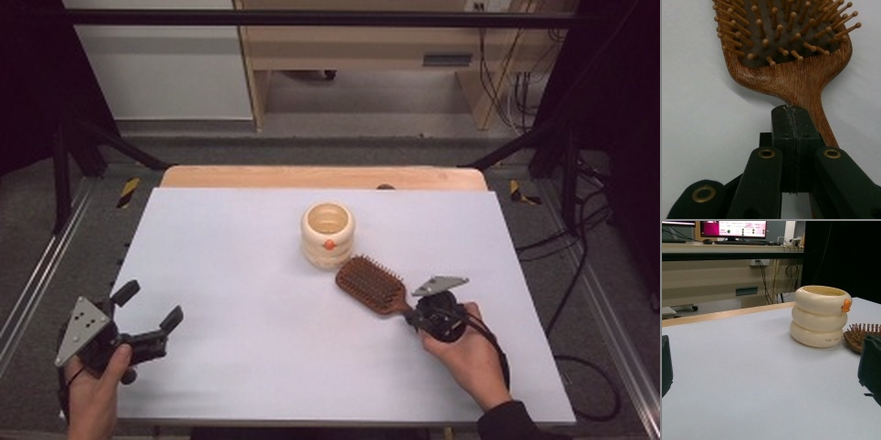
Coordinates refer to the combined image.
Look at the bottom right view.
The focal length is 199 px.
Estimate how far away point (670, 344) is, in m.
0.367
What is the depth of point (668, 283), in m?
1.404
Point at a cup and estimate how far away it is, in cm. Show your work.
Position in the image: (821, 315)
Endpoints: (791, 311), (846, 321)
Size in pixels = sqrt((846 - 791)^2 + (321 - 311)^2) = 56 px
Actual size ≈ 9.8 cm
Depth = focal length * actual size / size in pixels = 199 * 9.8 / 56 = 34.8 cm
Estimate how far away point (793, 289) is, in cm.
191.1
